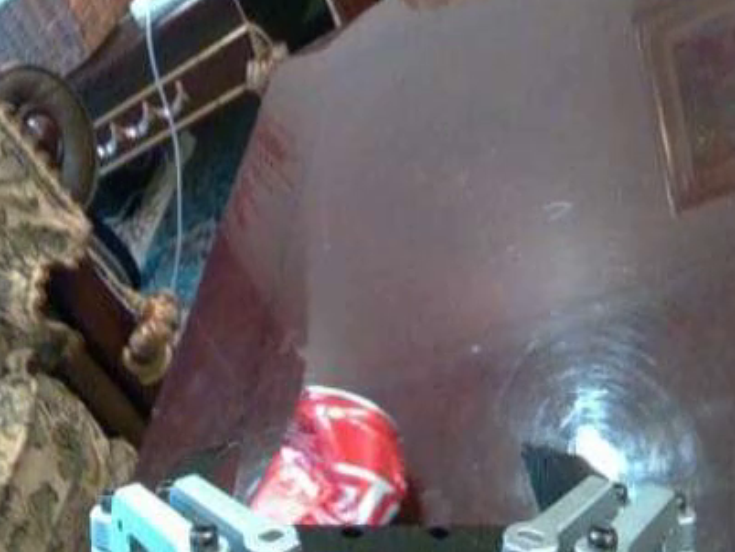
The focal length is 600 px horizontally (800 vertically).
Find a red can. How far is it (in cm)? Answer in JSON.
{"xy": [342, 459], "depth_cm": 26.1}
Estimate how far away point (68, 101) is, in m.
0.973
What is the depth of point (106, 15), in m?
1.437
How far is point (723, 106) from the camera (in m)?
0.330
